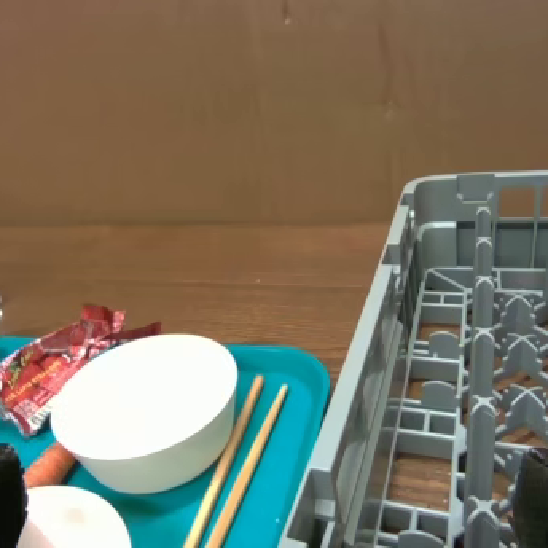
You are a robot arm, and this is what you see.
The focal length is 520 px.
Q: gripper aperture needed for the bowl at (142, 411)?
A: Approximately 0.114m.
